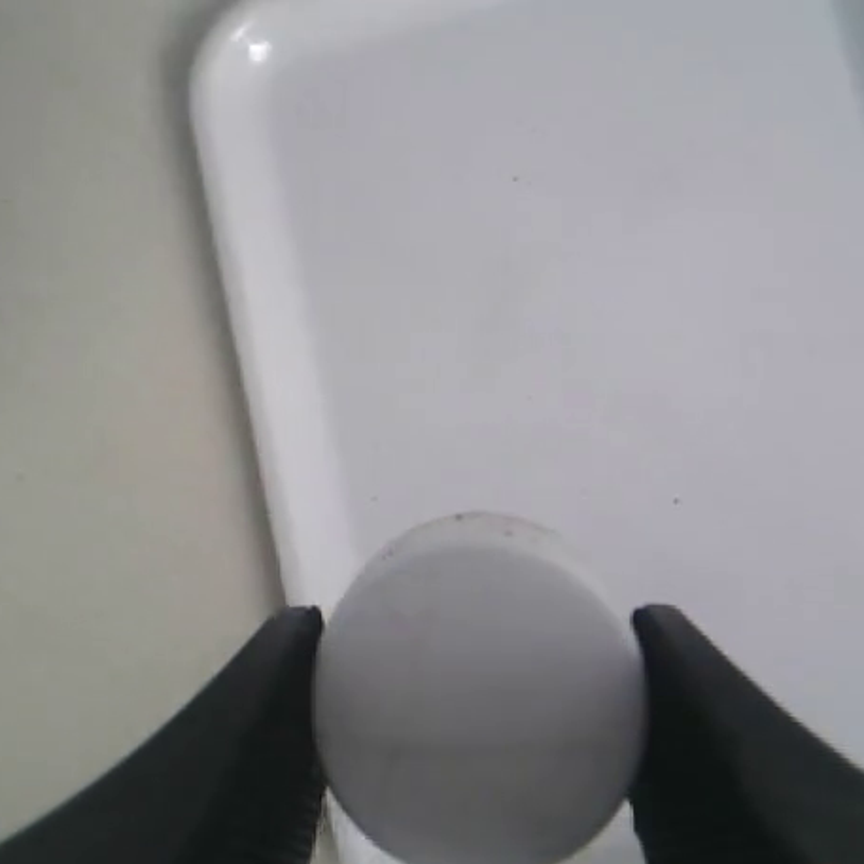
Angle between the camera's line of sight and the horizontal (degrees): 81
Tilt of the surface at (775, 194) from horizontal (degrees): 1
